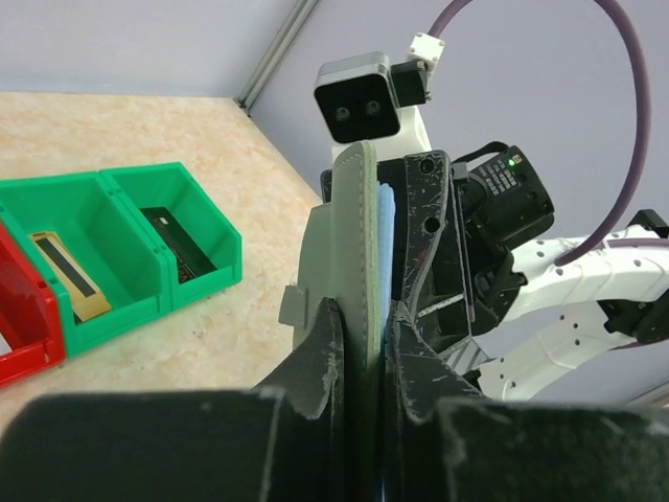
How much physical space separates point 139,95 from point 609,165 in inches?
32.82

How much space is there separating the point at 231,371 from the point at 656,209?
2.373 ft

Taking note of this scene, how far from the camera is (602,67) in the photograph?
71.0cm

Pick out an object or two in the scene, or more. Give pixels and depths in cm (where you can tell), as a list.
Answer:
- green two-compartment bin [116, 241]: 54.1 cm
- dark card [174, 241]
- striped card [69, 274]
- holder [351, 230]: 11.2 cm

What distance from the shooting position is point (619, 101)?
0.709m

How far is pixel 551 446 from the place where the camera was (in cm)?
3.3

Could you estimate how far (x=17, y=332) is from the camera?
44.6 centimetres

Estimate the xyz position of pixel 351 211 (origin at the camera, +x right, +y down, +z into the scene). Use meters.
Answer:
(0.005, -0.010, 0.113)

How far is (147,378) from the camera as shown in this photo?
505mm

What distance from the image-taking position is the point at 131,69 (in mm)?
787

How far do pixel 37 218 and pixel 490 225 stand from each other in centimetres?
48.7

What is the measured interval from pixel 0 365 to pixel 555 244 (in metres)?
0.490

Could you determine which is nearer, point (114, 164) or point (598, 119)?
point (114, 164)

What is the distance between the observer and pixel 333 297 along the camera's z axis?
0.117 m

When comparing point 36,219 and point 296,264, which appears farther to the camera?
point 296,264

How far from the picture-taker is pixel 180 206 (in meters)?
0.647

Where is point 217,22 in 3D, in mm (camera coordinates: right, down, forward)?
(-211, -416, 835)

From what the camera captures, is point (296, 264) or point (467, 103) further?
point (467, 103)
